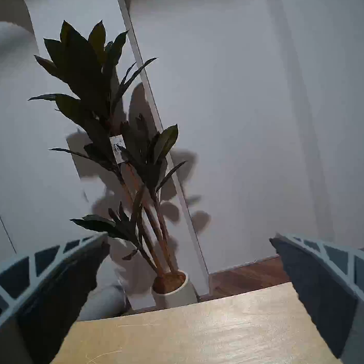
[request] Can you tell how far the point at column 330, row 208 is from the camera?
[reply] approximately 134 centimetres
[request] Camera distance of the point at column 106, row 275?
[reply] approximately 170 centimetres
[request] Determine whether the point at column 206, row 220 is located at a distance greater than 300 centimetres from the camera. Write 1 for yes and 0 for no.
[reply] 0
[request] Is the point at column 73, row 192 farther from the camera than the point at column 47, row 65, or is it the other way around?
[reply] the point at column 73, row 192
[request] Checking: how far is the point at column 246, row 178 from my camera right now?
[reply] approximately 153 centimetres
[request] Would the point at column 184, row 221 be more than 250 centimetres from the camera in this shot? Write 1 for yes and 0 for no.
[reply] 0
